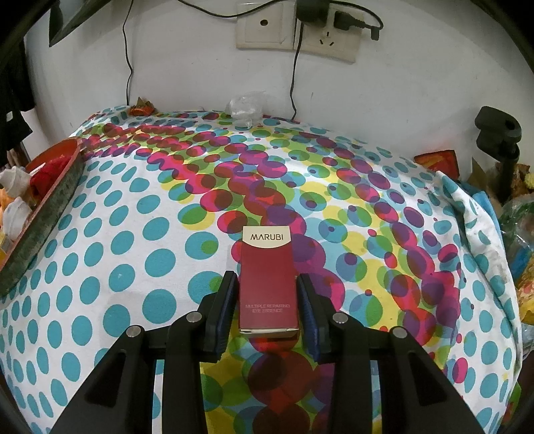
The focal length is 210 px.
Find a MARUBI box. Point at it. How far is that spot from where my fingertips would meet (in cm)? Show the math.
Where the fingertips would meet: at (267, 284), depth ~ 12.9 cm
MARUBI box: at (268, 283), depth ~ 9.5 cm
Forward = object depth - fingertip depth = 9.5 - 12.9 = -3.4 cm
Right of the fingertips ~ 0.0 cm
Down from the fingertips ~ -1.0 cm
Distance = sqrt(forward**2 + right**2 + down**2) = sqrt((-3.4)**2 + 0.0**2 + (-1.0)**2) = 3.5 cm
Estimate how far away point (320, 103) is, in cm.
23.2
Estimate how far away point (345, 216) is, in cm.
15.2
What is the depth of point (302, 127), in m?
0.248
